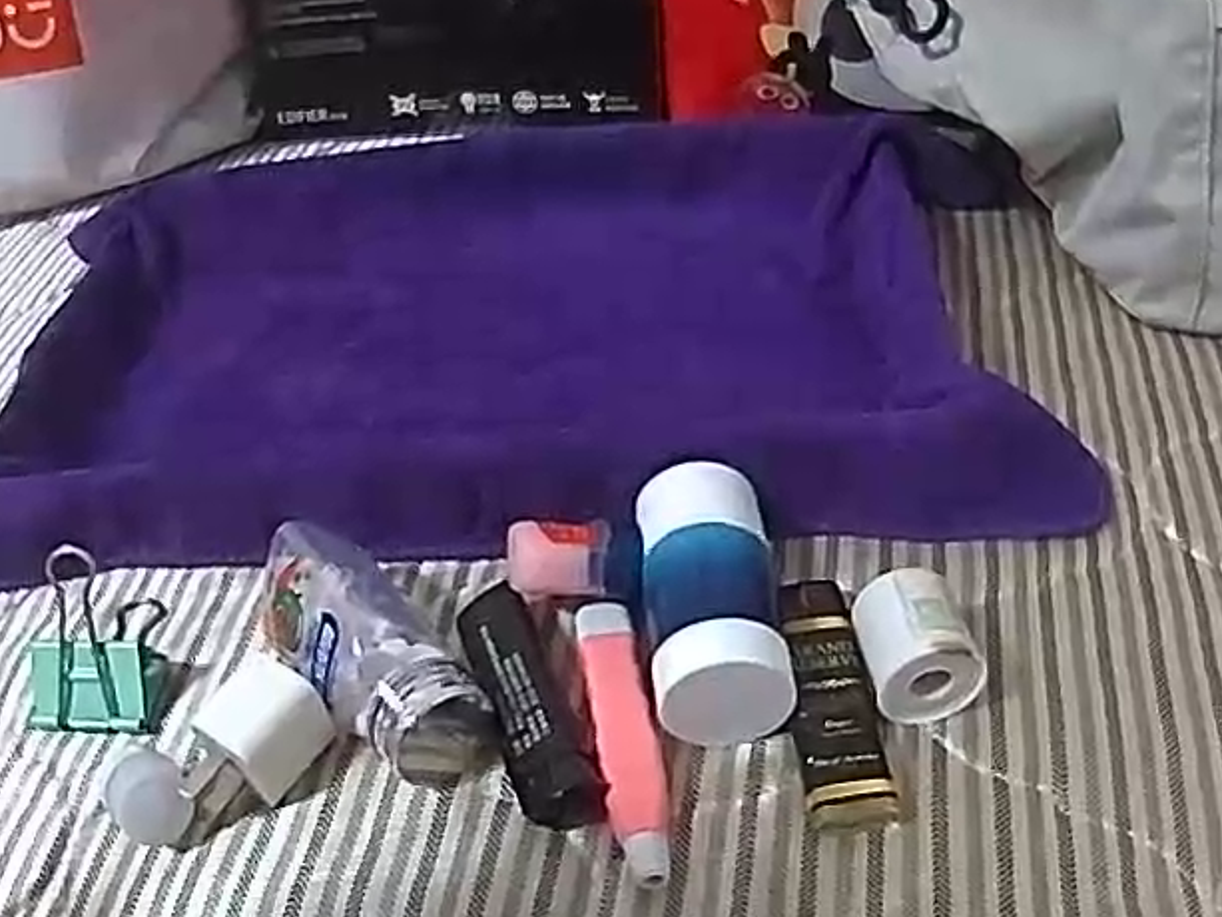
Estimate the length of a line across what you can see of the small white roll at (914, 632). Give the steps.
True span ≈ 4.2 cm
Edges: (895, 569), (942, 720)
Span in the image = √((942 − 895)² + (720 − 569)²) = 158 px
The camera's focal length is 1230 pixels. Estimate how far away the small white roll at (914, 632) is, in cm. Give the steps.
Distance from the camera = focal length × true span ÷ span in the image = 1230 × 4.2 ÷ 158 = 32.7 cm
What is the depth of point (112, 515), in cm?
34.8
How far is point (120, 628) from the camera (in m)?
0.349
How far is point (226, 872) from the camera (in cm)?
29.1
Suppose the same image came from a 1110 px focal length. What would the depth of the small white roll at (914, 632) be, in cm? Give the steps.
Distance from the camera = focal length × true span ÷ span in the image = 1110 × 4.2 ÷ 158 = 29.5 cm
